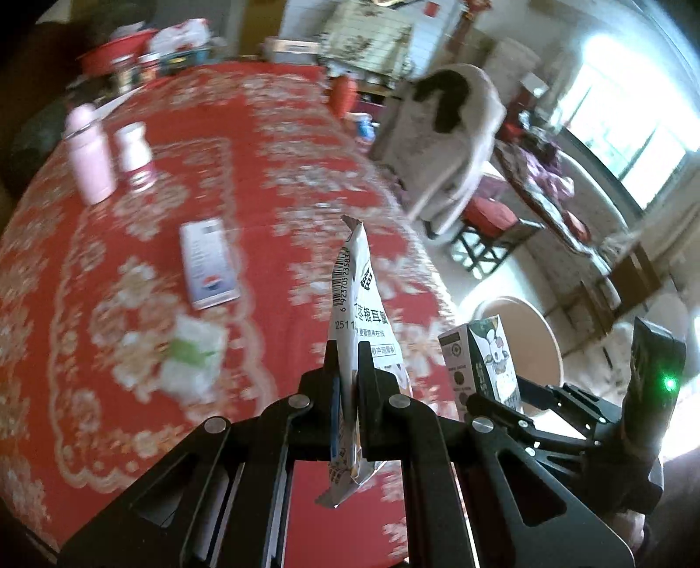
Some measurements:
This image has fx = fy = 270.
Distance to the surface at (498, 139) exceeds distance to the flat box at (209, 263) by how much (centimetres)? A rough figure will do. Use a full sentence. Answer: The additional distance from the camera to the surface at (498, 139), beyond the flat box at (209, 263), is 216 centimetres.
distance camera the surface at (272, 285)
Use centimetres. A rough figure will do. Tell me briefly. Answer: The depth at the surface at (272, 285) is 30 centimetres.
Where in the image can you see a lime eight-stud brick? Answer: I don't see a lime eight-stud brick.
